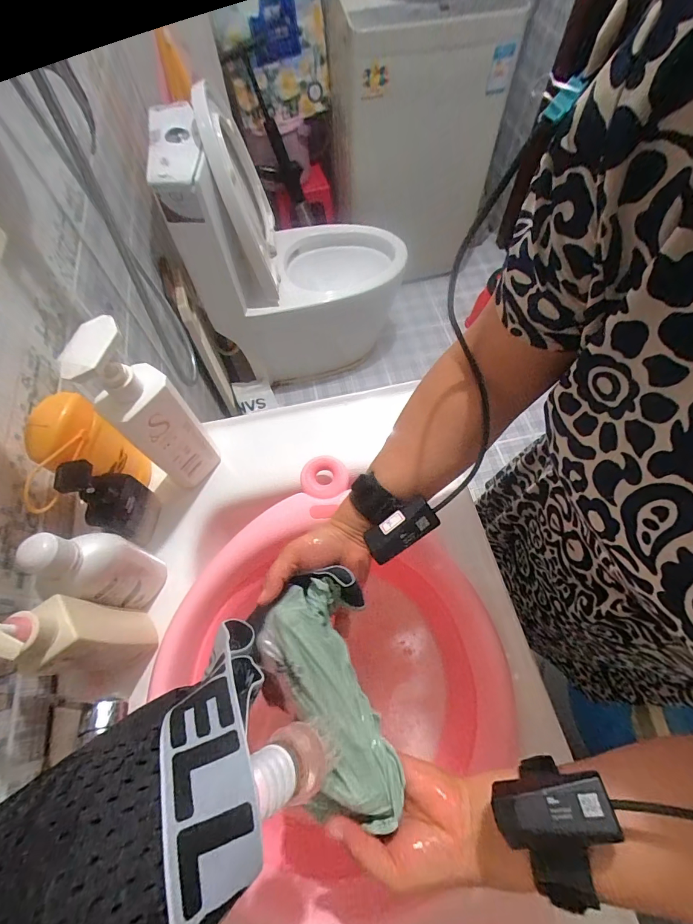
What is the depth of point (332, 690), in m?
0.315
